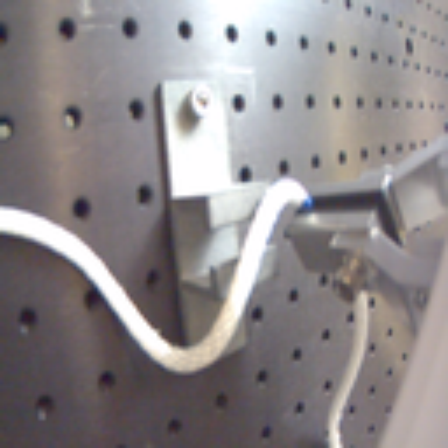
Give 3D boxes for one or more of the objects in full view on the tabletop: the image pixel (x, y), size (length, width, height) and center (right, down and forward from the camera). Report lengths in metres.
metal bracket: [208, 208]; [0.077, 0.031, 0.028]; [-0.002, -0.005, 0.140] m

